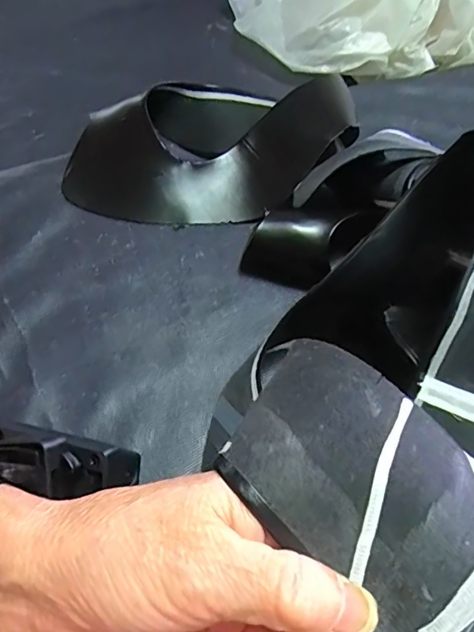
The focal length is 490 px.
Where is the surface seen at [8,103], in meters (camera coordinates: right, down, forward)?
(-0.272, -0.253, 0.583)

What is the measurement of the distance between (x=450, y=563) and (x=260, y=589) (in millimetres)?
58

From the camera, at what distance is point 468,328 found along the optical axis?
0.915 feet

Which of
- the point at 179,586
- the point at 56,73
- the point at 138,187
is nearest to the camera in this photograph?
the point at 179,586

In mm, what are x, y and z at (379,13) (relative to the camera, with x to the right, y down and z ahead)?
(152, -322, 523)

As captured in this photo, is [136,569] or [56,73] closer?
[136,569]

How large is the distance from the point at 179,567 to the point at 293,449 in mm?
51

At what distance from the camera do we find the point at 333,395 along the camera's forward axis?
0.174 m

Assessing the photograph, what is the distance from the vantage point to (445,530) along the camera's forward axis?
0.491 feet

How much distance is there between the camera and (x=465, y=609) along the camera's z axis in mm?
144

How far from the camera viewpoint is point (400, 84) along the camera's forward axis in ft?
1.743

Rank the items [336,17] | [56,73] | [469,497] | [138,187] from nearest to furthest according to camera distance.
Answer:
[469,497]
[138,187]
[336,17]
[56,73]

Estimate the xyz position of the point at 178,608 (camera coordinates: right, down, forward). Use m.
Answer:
(-0.016, 0.082, 0.138)

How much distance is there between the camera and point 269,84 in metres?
0.606

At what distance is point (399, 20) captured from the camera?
51.4 cm

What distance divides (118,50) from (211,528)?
0.662 m

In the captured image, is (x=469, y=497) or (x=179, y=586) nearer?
(x=179, y=586)

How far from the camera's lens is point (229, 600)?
136mm

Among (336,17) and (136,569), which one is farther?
(336,17)

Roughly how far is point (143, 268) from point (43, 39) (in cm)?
45.3

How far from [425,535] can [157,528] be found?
0.081 m

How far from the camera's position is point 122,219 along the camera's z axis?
435mm
